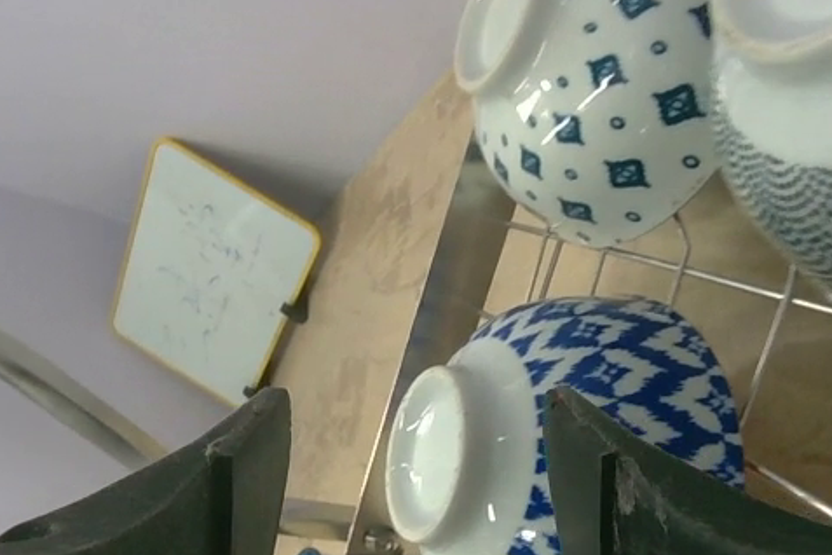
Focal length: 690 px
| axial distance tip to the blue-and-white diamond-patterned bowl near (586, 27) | 0.094 m. |
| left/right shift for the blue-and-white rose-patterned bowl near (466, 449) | 0.012 m right. |
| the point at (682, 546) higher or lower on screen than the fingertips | Lower. |
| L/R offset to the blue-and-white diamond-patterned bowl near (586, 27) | 0.045 m right. |
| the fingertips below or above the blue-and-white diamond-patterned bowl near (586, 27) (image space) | Below. |
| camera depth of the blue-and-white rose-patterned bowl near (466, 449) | 0.171 m. |
